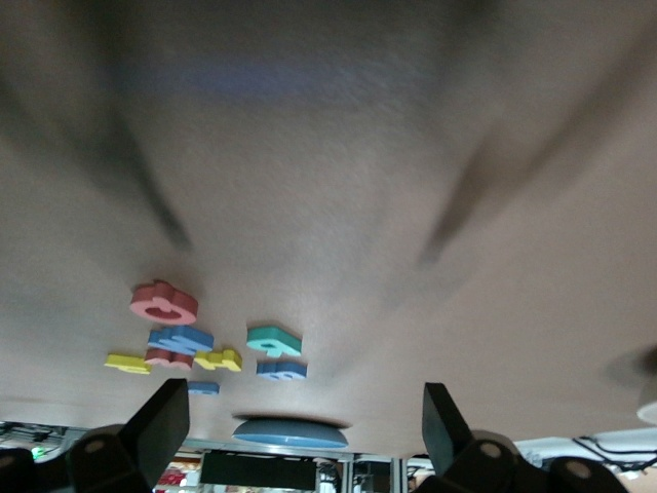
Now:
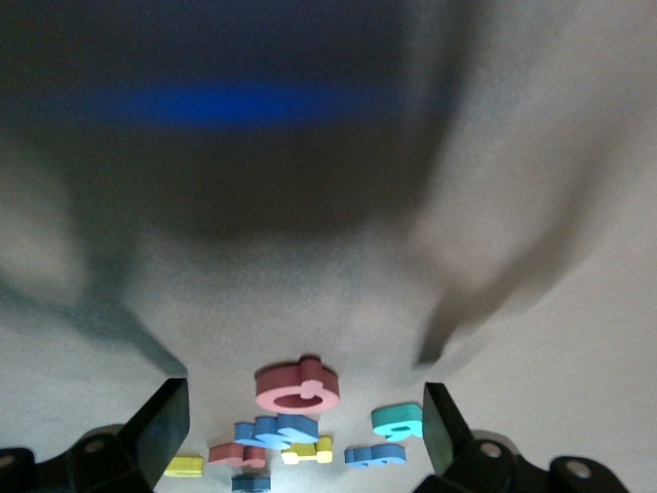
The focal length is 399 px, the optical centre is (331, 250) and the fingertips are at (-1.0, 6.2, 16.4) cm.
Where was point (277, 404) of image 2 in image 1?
[147, 312]
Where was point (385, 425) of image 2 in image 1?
[254, 341]
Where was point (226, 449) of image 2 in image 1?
[155, 351]
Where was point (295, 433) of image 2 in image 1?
[188, 341]
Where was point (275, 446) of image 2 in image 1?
[182, 351]
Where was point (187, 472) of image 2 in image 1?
[136, 369]
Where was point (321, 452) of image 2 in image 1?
[225, 360]
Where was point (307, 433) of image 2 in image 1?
[200, 343]
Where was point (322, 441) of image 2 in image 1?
[226, 351]
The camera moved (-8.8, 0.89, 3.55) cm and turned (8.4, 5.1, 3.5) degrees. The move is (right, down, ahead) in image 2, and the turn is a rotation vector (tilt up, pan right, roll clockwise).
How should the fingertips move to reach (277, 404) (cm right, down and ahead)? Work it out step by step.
Match in image 1: (147, 312)
Lens distortion: small
Corrected for the turn = (147, 312) rotated by (-8.4, -5.1, -3.5) degrees = (100, 392)
Parallax in x = 100 - 277 = -177 px
Pixels from centre = 100 - 331 = -231 px
Depth = (focal length * move right - pixels from centre * move ahead) / parallax = (399 * (-8.8) - (-231) * 3.55) / (-177) = (-3511.2 - (-820.05)) / (-177) = -2691.15 / (-177) = 15.2 cm
Right of the camera = (x - centre x) * depth / focal length = (277 - 331) * 15.2 / 399 = -2.1 cm
Down from the camera = (y - centre y) * depth / focal length = (404 - 250) * 15.2 / 399 = 5.9 cm
From the fingertips = (right, down, depth) - fingertips = (-2.1, 5.9, 15.2) - (-1.0, 6.2, 16.4) = (-1.1, -0.3, -1.2) cm
Between the fingers? yes
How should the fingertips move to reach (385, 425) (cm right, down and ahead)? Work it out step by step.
Match in image 1: (254, 341)
Lens distortion: small
Corrected for the turn = (254, 341) rotated by (-8.4, -5.1, -3.5) degrees = (220, 414)
Parallax in x = 220 - 385 = -165 px
Pixels from centre = 220 - 331 = -111 px
Depth = (focal length * move right - pixels from centre * move ahead) / parallax = (399 * (-8.8) - (-111) * 3.55) / (-165) = (-3511.2 - (-394.05)) / (-165) = -3117.15 / (-165) = 18.9 cm
Right of the camera = (x - centre x) * depth / focal length = (385 - 331) * 18.9 / 399 = 2.6 cm
Down from the camera = (y - centre y) * depth / focal length = (425 - 250) * 18.9 / 399 = 8.3 cm
From the fingertips = (right, down, depth) - fingertips = (2.6, 8.3, 18.9) - (-1.0, 6.2, 16.4) = (3.6, 2.1, 2.5) cm
Between the fingers? no
